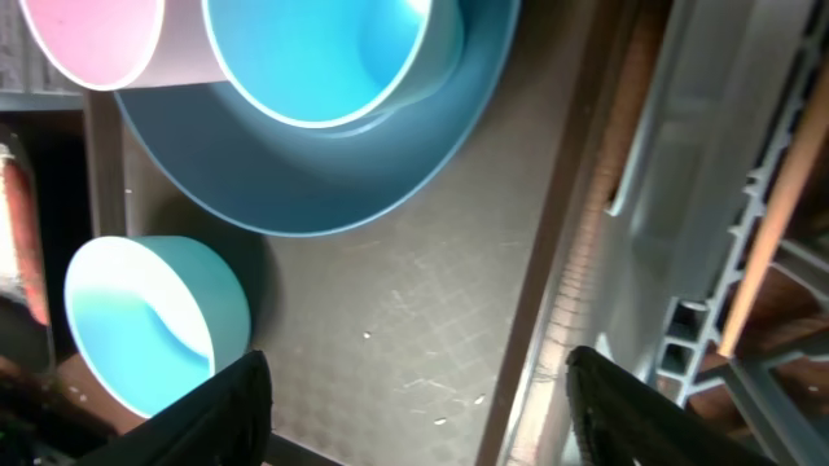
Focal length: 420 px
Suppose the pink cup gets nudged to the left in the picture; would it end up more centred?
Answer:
No
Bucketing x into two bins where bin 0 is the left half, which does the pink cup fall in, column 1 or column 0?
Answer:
Column 0
